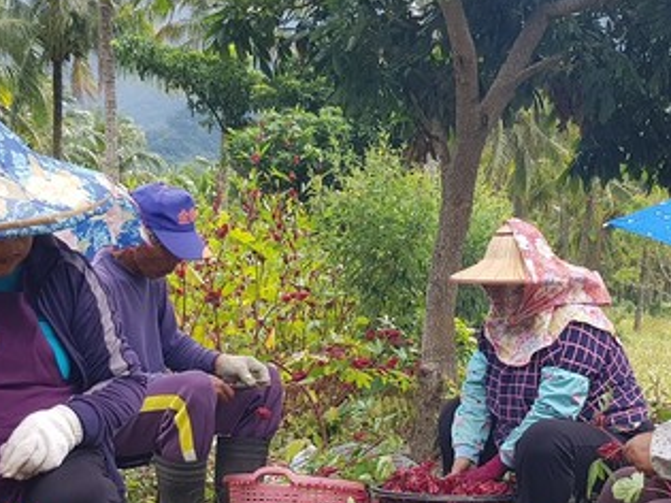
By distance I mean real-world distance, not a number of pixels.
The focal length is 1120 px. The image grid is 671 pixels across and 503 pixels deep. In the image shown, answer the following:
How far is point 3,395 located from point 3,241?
0.34 metres

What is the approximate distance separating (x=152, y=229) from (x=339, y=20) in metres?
1.64

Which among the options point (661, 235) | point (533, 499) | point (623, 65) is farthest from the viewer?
point (623, 65)

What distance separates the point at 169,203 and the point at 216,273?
1826mm

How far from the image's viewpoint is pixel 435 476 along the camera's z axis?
359cm

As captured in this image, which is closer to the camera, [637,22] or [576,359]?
[576,359]

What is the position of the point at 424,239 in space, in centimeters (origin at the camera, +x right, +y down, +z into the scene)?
(62, -8, 777)

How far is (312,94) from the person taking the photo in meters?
18.2

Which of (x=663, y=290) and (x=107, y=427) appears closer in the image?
(x=107, y=427)

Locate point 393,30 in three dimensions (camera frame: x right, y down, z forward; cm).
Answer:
(26, -97, 503)

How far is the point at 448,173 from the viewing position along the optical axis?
5002 mm

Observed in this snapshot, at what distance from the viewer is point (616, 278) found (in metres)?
32.1

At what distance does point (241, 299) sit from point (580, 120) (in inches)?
71.2

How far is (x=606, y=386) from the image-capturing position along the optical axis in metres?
3.50

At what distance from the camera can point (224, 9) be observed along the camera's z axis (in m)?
5.33

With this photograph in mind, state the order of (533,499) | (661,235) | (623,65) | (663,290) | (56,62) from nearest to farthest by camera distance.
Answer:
(661,235)
(533,499)
(623,65)
(56,62)
(663,290)

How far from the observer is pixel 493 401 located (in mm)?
3609

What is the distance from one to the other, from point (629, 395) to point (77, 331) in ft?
5.93

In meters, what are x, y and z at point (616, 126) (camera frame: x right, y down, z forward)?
(1.32, -0.58, 5.24)

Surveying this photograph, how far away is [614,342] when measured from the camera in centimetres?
356

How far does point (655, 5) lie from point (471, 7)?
88cm

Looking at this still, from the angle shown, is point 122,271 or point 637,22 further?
point 637,22

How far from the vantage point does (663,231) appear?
237 cm
